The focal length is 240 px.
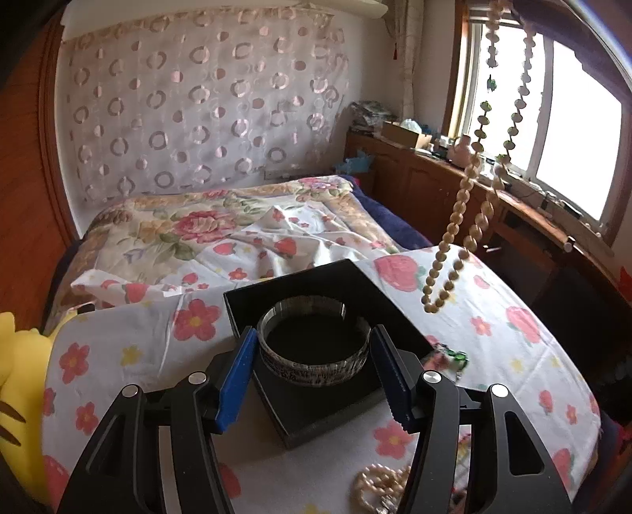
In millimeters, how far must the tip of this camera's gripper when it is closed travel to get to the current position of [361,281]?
109

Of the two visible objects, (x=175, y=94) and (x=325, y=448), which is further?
(x=175, y=94)

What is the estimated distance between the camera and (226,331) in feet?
0.75

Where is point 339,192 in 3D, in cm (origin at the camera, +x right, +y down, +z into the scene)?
(12.0, -38.8, 118.7)

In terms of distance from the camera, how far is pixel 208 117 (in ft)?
4.61

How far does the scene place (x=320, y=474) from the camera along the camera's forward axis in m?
0.13

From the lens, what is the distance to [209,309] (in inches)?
9.63

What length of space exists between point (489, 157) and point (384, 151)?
0.82m

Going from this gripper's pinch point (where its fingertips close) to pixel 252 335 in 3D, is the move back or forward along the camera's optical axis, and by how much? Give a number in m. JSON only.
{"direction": "back", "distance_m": 0.022}

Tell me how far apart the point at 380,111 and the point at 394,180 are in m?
0.73

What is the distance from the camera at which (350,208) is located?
1.10 metres

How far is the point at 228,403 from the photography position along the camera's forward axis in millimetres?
69

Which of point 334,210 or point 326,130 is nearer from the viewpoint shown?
point 334,210

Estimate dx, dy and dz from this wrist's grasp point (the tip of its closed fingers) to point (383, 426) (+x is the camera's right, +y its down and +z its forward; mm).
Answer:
(57, 96, 36)

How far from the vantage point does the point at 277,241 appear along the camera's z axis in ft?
2.58

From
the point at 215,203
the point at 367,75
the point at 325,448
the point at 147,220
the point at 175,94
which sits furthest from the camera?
the point at 367,75

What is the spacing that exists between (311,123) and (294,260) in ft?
5.14

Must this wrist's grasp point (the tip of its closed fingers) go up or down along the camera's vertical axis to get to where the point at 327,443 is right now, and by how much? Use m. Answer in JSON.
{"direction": "down", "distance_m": 0.101}

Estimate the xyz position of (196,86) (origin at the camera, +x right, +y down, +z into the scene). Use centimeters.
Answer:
(-84.9, -129.1, 120.4)

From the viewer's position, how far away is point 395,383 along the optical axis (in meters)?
0.08

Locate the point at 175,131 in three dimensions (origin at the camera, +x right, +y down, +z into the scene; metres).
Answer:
(-1.020, -1.000, 1.343)

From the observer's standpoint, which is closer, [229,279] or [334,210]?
[229,279]

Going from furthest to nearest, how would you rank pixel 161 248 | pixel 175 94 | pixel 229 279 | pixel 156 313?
pixel 175 94 → pixel 161 248 → pixel 229 279 → pixel 156 313

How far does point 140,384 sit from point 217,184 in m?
1.90

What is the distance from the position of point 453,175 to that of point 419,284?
4.124ft

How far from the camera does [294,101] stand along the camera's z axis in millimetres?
1589

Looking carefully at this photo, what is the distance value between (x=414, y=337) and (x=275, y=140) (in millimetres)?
1957
